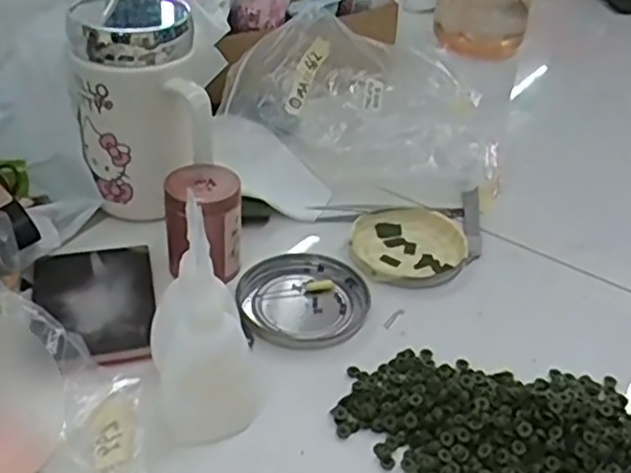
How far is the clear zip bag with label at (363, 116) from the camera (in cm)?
57.2
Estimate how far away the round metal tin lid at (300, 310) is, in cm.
44.6
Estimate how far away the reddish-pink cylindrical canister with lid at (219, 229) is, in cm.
44.3
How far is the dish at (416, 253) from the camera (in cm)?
49.7
